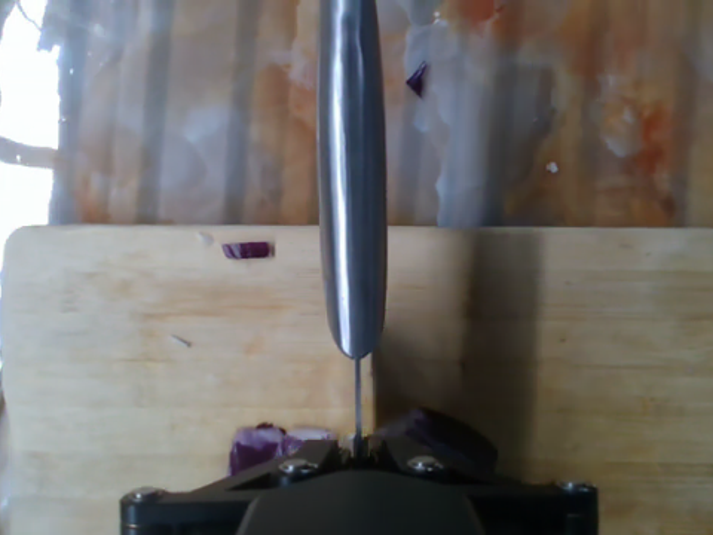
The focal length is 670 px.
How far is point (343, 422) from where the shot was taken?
287mm

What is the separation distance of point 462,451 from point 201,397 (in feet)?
0.372

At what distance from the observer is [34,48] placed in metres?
0.318

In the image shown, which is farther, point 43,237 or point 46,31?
point 46,31

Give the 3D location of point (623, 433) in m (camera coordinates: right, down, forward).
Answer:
(0.111, 0.069, 0.279)

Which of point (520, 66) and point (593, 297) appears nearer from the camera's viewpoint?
point (593, 297)

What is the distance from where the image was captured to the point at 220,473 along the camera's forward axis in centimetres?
29.0

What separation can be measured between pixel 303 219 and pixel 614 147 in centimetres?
14.3

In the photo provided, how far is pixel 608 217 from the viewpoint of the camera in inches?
11.75

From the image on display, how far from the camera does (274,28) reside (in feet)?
1.016

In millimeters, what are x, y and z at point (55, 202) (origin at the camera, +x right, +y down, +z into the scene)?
(-140, -30, 316)

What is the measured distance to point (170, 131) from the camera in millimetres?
313

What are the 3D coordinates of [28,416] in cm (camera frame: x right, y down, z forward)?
(-14.2, 6.5, 29.6)

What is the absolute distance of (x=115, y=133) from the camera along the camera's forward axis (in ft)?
1.032

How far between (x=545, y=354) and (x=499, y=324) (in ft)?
0.075

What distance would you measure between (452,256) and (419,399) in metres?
0.062

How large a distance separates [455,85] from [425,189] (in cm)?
4.9

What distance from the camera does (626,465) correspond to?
0.279m

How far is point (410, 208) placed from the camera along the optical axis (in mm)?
305

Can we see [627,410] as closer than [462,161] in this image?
Yes
